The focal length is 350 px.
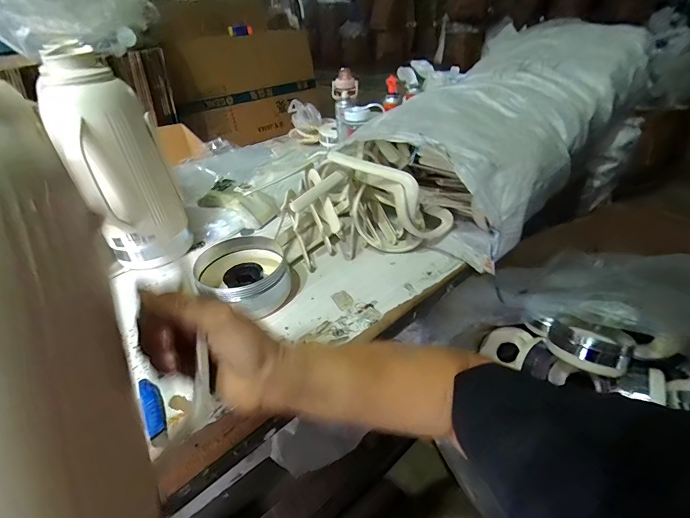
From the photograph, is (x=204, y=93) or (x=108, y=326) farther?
(x=204, y=93)

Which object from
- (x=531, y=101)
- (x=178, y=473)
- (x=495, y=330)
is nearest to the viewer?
(x=178, y=473)

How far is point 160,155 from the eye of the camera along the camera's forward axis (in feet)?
2.179

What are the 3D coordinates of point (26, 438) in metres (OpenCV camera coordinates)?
(-0.161, 0.091, 0.175)

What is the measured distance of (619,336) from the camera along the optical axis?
0.801 m

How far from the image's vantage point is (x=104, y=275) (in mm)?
230

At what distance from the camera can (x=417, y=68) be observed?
146.0 cm

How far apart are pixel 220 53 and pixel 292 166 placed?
169.2 cm

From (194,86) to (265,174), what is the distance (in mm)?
1614

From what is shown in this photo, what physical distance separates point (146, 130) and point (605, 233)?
944 millimetres

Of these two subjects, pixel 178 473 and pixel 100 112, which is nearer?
pixel 178 473

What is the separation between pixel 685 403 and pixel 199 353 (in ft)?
2.968

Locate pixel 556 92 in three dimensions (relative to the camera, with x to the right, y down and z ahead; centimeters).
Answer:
(48.2, -38.0, 79.2)

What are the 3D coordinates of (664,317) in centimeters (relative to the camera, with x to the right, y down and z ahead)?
(64.9, 11.8, 70.5)

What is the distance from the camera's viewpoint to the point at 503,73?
2.663ft

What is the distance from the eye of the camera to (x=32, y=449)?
180 mm

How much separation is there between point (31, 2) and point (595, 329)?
263.4 centimetres

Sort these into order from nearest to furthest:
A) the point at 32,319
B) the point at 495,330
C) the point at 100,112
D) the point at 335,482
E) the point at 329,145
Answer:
1. the point at 32,319
2. the point at 100,112
3. the point at 335,482
4. the point at 495,330
5. the point at 329,145

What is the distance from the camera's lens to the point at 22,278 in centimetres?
16.2

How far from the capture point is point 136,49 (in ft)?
5.701

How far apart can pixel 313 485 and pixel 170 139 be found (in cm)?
140.2

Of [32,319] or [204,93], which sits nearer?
[32,319]

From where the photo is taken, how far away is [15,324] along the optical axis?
16.0cm
